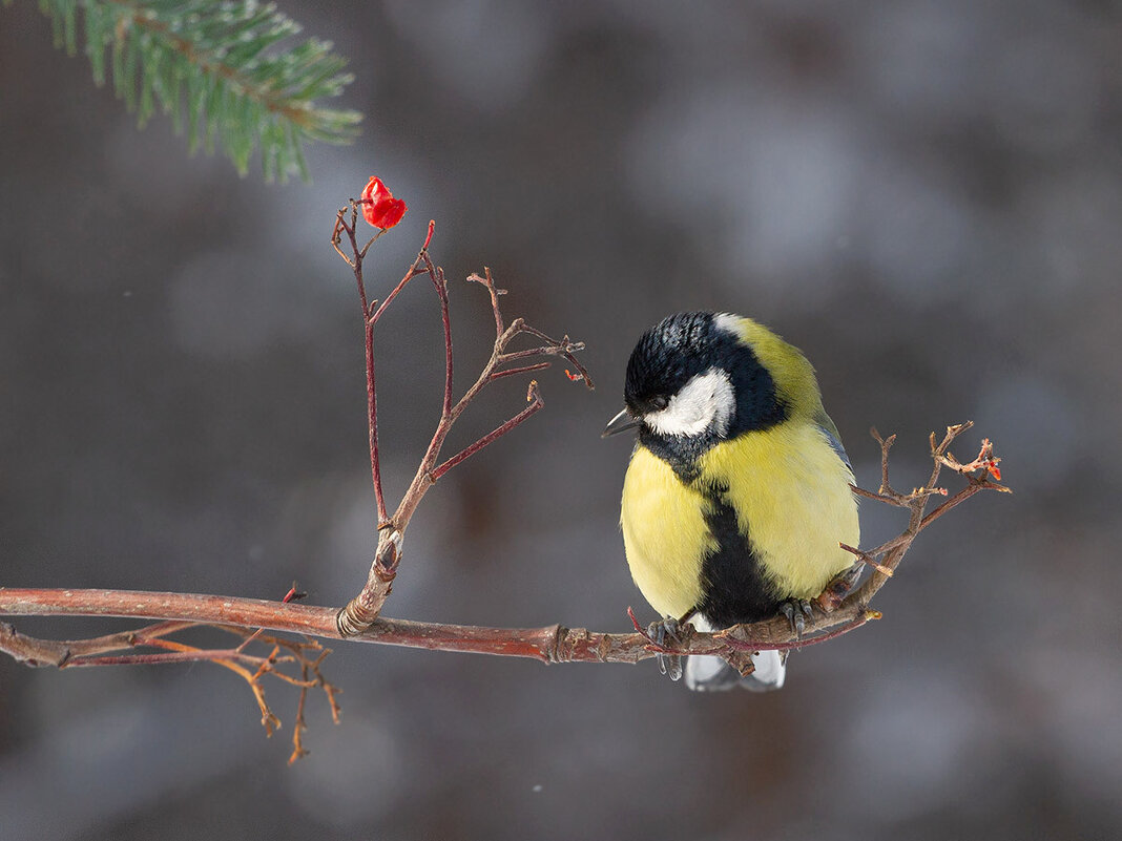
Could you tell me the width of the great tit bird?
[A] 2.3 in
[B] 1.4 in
A

